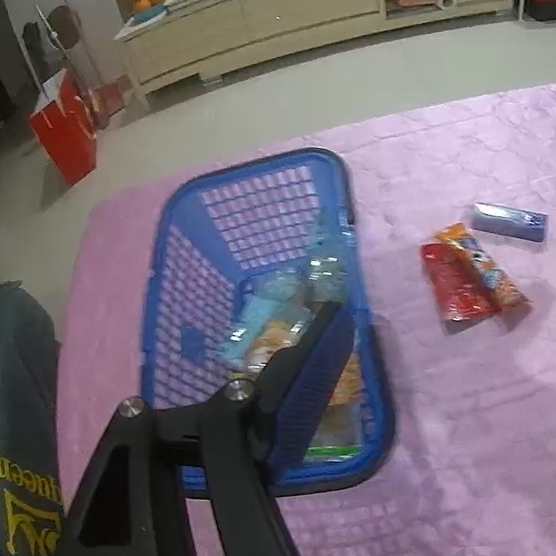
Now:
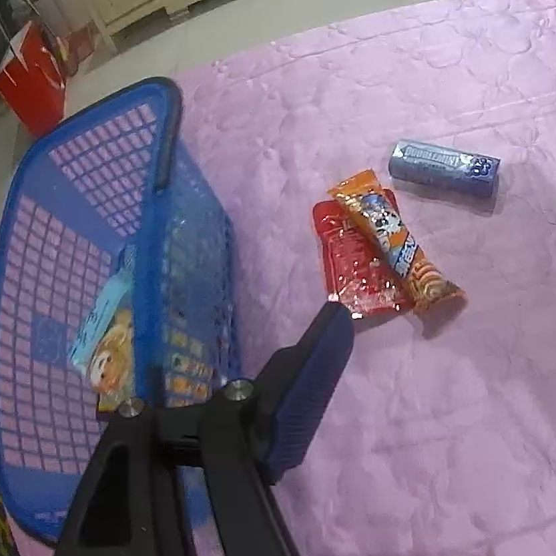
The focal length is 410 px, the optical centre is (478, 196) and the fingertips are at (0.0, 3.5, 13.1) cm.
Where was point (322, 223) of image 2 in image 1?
[427, 259]
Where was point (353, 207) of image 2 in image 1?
[455, 246]
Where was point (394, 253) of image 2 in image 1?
[486, 275]
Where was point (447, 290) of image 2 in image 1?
[520, 300]
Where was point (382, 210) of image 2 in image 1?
[475, 248]
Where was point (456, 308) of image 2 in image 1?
[526, 312]
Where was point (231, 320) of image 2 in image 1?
[362, 327]
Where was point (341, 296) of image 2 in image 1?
[446, 306]
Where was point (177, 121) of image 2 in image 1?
[347, 181]
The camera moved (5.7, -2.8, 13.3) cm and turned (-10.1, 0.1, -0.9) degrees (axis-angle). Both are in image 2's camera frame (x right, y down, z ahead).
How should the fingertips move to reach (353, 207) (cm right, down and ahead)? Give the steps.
Match in image 1: (455, 246)
Lens distortion: small
With the camera's turn undone = (455, 246) rotated by (10.1, -0.1, 0.9) degrees = (454, 173)
Disparity in x = 454 − 353 = 101 px
Pixels from centre = 454 − 478 = -24 px
Depth = (focal length × move right − pixels from centre × move ahead) / disparity = (410 × 5.7 − (-24) × 13.3) / 101 = (2337 − (-319.2)) / 101 = 2656.2 / 101 = 26.3 cm
Right of the camera ≈ -8.3 cm
Down from the camera ≈ 0.7 cm
Offset = (right, down, depth) − fingertips = (-8.3, 0.7, 26.3) − (0.0, 3.5, 13.1) = (-8.3, -2.8, 13.2) cm
Between the fingers? no
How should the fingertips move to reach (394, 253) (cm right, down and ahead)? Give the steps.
Match in image 1: (486, 275)
Lens distortion: small
With the camera's turn undone = (486, 275) rotated by (10.1, -0.1, 0.9) degrees = (484, 202)
Disparity in x = 484 − 394 = 90 px
Pixels from centre = 484 − 478 = 6 px
Depth = (focal length × move right − pixels from centre × move ahead) / disparity = (410 × 5.7 − 6 × 13.3) / 90 = (2337 − 79.8) / 90 = 2257.2 / 90 = 25.1 cm
Right of the camera ≈ -5.3 cm
Down from the camera ≈ 3.6 cm
Offset = (right, down, depth) − fingertips = (-5.3, 3.6, 25.1) − (0.0, 3.5, 13.1) = (-5.3, 0.1, 12.0) cm
Between the fingers? no
